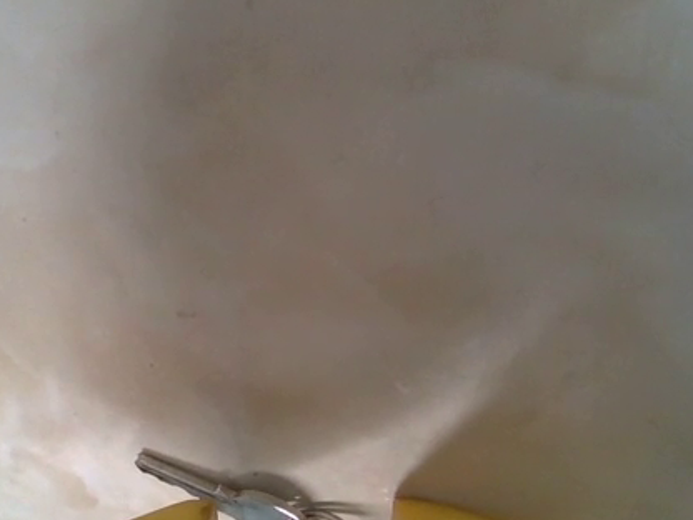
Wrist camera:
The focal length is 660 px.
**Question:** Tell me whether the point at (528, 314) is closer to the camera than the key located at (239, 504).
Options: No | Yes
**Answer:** Yes

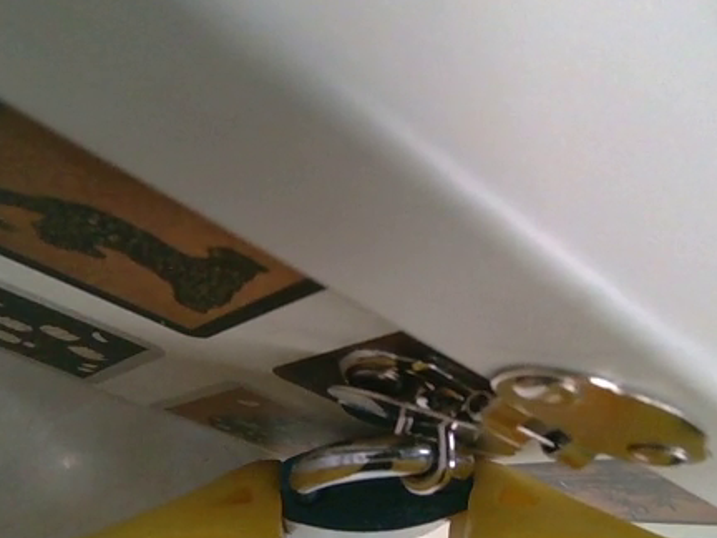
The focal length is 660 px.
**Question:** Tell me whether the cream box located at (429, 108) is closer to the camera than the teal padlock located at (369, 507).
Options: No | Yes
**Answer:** Yes

